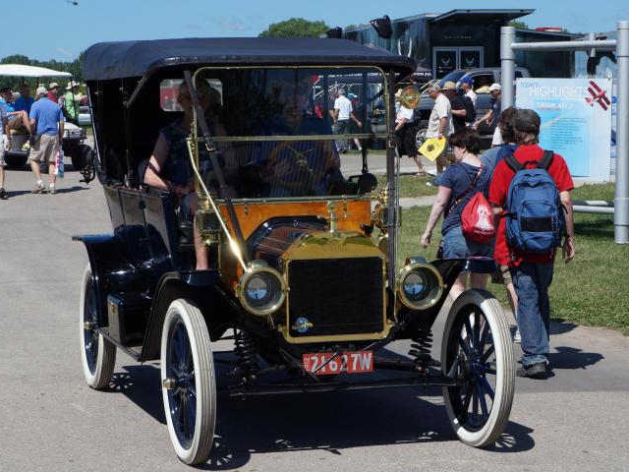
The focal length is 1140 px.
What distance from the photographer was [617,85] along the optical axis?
12811mm

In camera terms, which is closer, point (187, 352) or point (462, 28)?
point (187, 352)

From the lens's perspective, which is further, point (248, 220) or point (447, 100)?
point (447, 100)

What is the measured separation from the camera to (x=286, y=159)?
646 cm

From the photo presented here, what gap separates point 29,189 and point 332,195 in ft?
48.9

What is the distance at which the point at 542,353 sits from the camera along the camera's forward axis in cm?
756

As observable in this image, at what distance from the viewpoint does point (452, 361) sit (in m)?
6.31

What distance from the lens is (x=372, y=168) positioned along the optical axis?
6918mm

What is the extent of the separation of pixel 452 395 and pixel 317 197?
1331 mm

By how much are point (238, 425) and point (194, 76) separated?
2.00m

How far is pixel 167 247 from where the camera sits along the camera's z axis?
6457 millimetres

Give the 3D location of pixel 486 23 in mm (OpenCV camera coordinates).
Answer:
(4815, -5974, 31982)

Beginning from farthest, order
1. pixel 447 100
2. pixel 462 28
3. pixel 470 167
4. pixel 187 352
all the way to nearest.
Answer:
pixel 462 28 → pixel 447 100 → pixel 470 167 → pixel 187 352

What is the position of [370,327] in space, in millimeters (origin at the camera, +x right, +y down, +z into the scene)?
(283, 469, 5816)

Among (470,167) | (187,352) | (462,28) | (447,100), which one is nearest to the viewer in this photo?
(187,352)

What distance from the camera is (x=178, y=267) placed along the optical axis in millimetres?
6418

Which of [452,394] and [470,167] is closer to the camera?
[452,394]

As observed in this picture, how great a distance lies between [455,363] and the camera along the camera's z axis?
6.21m

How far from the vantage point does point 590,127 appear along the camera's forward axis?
12.9 meters

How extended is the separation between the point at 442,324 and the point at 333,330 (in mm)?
3934

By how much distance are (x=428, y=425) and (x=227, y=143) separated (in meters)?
1.96

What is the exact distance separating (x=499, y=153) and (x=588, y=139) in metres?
5.11

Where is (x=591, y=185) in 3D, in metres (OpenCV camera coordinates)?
(4.60, -0.84, 18.95)
